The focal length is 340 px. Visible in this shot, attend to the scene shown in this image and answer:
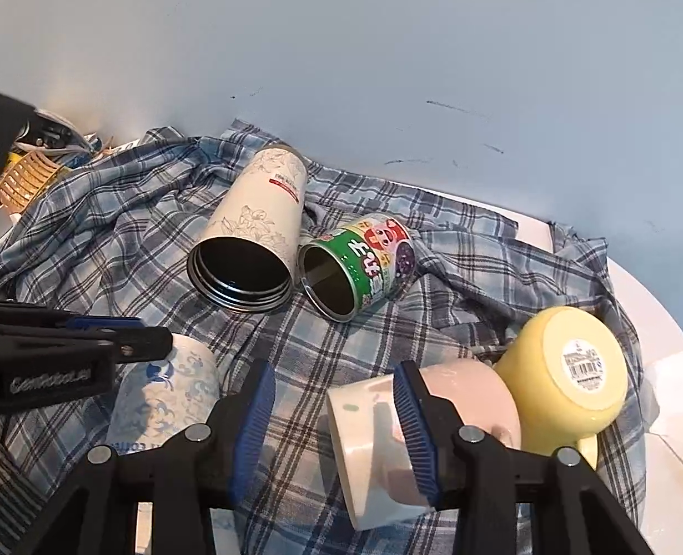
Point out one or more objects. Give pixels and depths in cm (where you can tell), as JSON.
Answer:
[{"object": "white tumbler", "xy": [249, 243]}, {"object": "plaid blue shirt", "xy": [332, 348], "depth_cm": 26.2}, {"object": "open green can", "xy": [361, 264], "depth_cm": 23.5}, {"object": "upturned yellow mug", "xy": [566, 376], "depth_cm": 14.8}]

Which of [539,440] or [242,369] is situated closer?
[539,440]

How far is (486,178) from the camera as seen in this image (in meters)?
0.38

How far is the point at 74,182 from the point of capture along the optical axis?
1.005 ft

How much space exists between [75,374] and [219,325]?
0.606ft

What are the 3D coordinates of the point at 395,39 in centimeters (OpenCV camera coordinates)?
(5.8, -24.8, 29.0)

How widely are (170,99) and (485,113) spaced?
0.43 metres

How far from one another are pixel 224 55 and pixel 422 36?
0.794 ft

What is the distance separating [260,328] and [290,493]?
0.434ft

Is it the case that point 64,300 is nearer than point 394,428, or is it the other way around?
point 394,428

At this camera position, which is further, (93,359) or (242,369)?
(242,369)

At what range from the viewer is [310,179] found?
1.346 feet

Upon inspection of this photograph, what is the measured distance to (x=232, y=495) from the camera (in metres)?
0.06

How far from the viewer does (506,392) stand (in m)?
0.15

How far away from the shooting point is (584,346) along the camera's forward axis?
0.520ft

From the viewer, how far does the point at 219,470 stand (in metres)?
0.07

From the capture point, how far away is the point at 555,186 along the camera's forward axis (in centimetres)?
34.9

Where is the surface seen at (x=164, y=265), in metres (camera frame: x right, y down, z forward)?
(-0.180, -0.012, 0.315)
